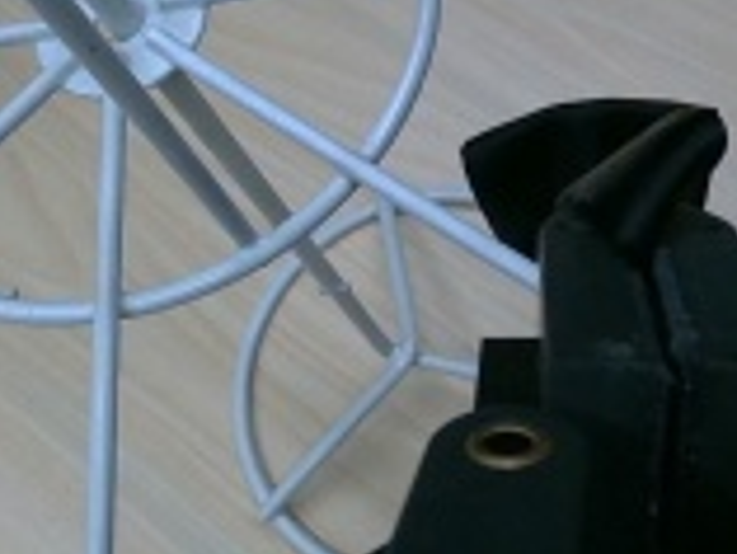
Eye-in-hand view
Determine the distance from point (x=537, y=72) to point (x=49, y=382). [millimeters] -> 208mm
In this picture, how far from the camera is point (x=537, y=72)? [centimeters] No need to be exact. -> 38cm
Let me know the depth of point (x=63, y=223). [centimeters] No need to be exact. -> 41cm
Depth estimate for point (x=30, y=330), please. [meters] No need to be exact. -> 0.39m
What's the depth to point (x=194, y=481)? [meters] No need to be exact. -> 0.36m
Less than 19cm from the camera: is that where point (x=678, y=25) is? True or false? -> false
